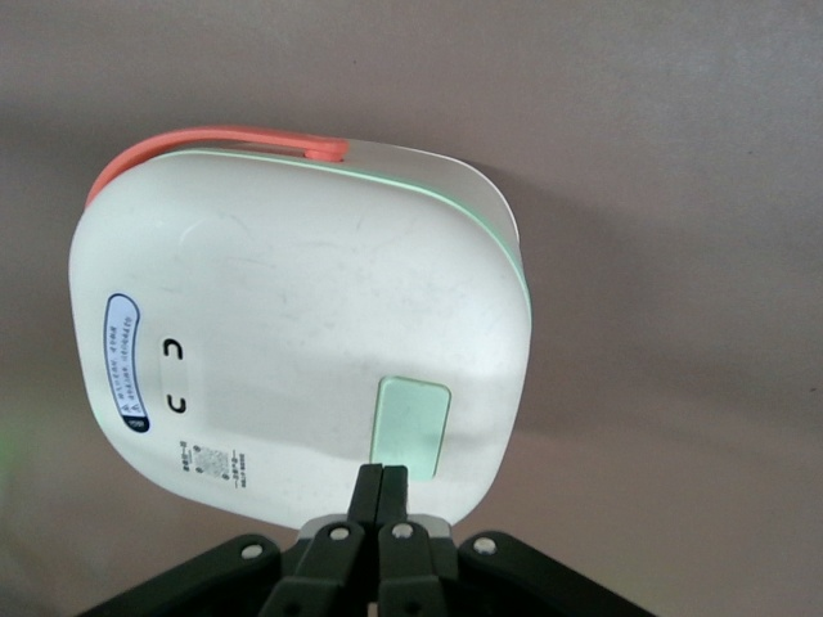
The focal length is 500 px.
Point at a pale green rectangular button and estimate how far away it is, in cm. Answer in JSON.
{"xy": [413, 408], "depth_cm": 18.6}
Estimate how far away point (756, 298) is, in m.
0.318
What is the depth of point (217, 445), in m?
0.205
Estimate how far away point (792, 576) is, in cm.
39.5
